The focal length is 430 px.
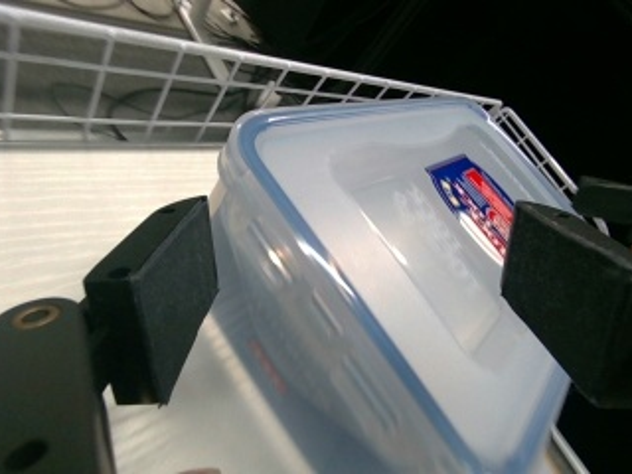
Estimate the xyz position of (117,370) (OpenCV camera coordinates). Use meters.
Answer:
(-0.036, 0.024, 0.078)

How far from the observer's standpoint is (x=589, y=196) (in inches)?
10.15

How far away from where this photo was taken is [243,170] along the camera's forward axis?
0.617ft

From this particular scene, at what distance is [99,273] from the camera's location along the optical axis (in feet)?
0.24

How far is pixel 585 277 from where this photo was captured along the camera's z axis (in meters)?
0.08

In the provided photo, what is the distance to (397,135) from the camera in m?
0.28

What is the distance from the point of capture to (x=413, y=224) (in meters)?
0.25

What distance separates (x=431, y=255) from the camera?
238 mm

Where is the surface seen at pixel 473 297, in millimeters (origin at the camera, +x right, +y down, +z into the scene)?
(87, 34, 235)

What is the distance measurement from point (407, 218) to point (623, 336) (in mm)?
177

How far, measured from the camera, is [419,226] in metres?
0.25

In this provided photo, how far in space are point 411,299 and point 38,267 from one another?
21.2 centimetres

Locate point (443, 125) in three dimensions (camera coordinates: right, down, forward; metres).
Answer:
(0.096, -0.084, 0.319)

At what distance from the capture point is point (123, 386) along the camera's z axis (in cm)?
7.9
